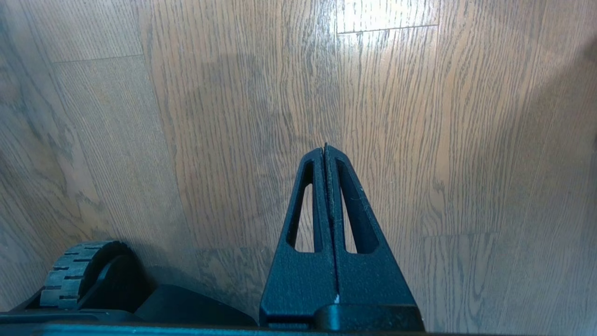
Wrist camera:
> What's the range from the camera to pixel [376, 185]?
(1) 16.9 centimetres
(2) 27.5 centimetres
(3) 44.8 centimetres
(3) 44.8 centimetres
> What's the depth of the base wheel at [79, 270] in this frame?
(1) 39.1 centimetres
(2) 76.9 centimetres
(1) 39.1 centimetres
> Compute the norm of the vector from pixel [89, 117] to the base wheel at [79, 270].
(1) 12.6 centimetres
(2) 20.9 centimetres
(3) 7.7 centimetres
(4) 4.6 centimetres
(2) 20.9 centimetres
> Depth to pixel [89, 117], please.
(1) 41.8 centimetres
(2) 78.7 centimetres
(1) 41.8 centimetres
> How far is pixel [289, 149] from me, looking through this camera?
(1) 86.0 centimetres
(2) 43.0 centimetres
(2) 43.0 centimetres
> Camera-to-pixel [442, 226] range?
(1) 75.2 centimetres
(2) 47.0 centimetres
(3) 29.4 centimetres
(2) 47.0 centimetres
> how far away is pixel [310, 39] from the camera in this shot
(1) 85.5 centimetres
(2) 37.9 centimetres
(3) 128.5 centimetres
(4) 56.9 centimetres
(2) 37.9 centimetres
> Estimate the distance from the camera to pixel [574, 31].
(1) 70.5 centimetres
(2) 19.8 centimetres
(3) 37.4 centimetres
(3) 37.4 centimetres
